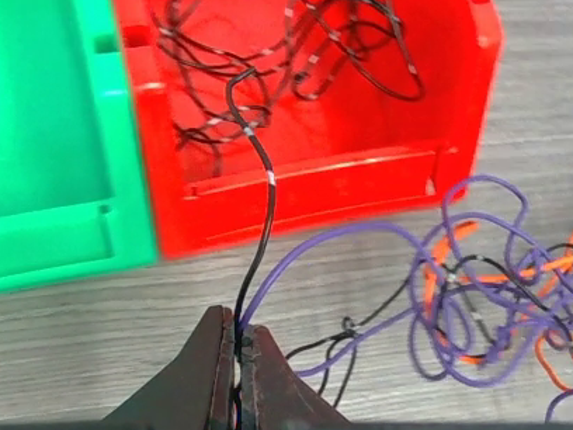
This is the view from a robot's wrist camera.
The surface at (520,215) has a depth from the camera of 277 mm.
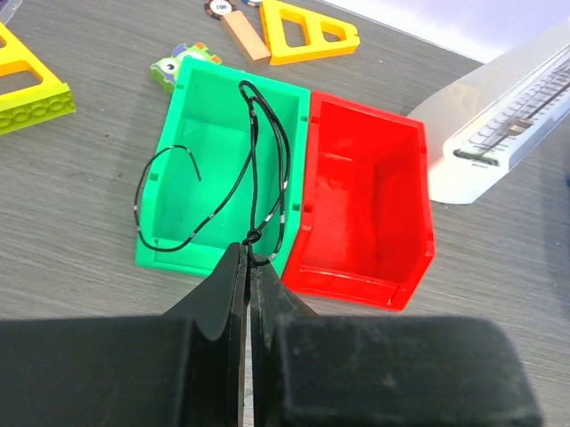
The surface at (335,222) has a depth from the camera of 405 mm.
